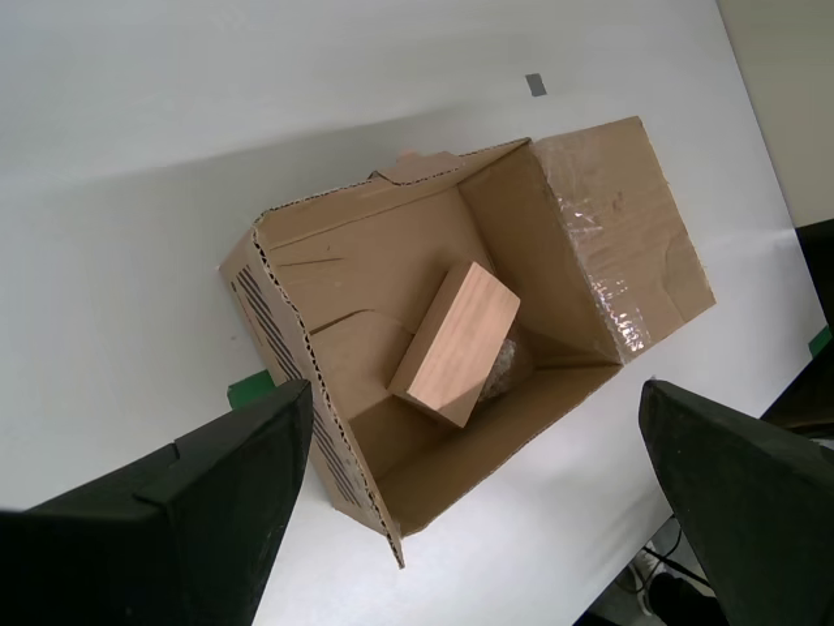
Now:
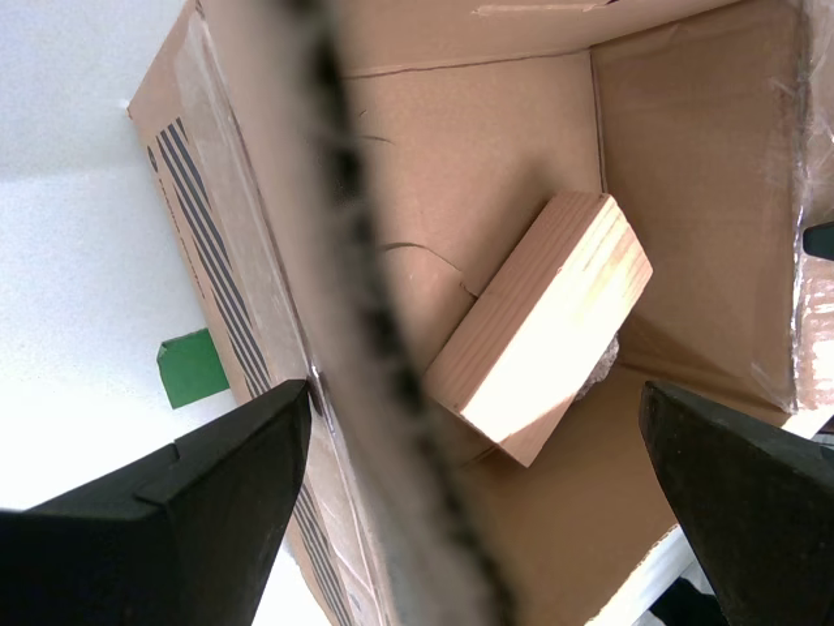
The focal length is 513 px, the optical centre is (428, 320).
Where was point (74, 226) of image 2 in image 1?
[199, 325]
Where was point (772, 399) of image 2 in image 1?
[611, 359]
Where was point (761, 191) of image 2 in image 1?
[555, 240]
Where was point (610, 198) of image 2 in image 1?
[474, 263]
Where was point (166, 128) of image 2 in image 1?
[241, 270]
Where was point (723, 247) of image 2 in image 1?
[553, 276]
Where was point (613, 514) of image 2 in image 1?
[508, 437]
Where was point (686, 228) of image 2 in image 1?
[534, 271]
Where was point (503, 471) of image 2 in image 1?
[452, 438]
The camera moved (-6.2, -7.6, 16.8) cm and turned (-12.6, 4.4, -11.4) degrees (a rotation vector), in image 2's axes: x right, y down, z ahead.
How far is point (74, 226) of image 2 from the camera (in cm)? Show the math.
Match in image 1: (199, 325)
Lens distortion: small
Corrected for the turn = (199, 325) rotated by (12.6, -4.4, 11.4) degrees = (157, 156)
Shift in x = 157 - 74 = 83 px
Pixels from centre = 157 - 428 = -271 px
Depth = (focal length * move right - pixels from centre * move ahead) / shift = (513 * (-6.2) - (-271) * 16.8) / 83 = (-3180.6 - (-4552.8)) / 83 = 1372.2 / 83 = 16.5 cm
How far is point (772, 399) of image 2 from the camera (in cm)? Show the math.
Match in image 1: (611, 359)
Lens distortion: small
Corrected for the turn = (611, 359) rotated by (12.6, -4.4, 11.4) degrees = (568, 278)
Shift in x = 568 - 772 = -204 px
Pixels from centre = 568 - 428 = 140 px
Depth = (focal length * move right - pixels from centre * move ahead) / shift = (513 * (-6.2) - 140 * 16.8) / (-204) = (-3180.6 - 2352) / (-204) = -5532.6 / (-204) = 27.1 cm
